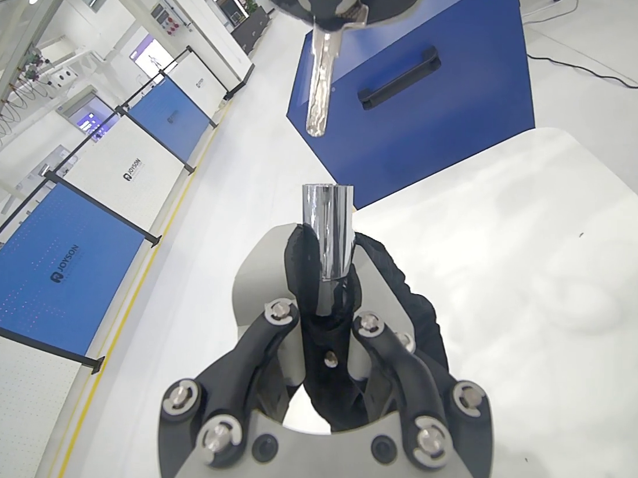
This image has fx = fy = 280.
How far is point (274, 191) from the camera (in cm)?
222.0
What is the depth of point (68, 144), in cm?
453.8
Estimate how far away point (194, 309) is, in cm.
192.8
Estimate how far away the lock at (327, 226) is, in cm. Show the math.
True size ≈ 3.8 cm
Edges: (327, 184), (329, 281)
Size in the image = √((329 - 327)² + (281 - 184)²) = 97 px
Depth = focal length × true size / size in the image = 280 × 3.8 / 97 = 11.0 cm
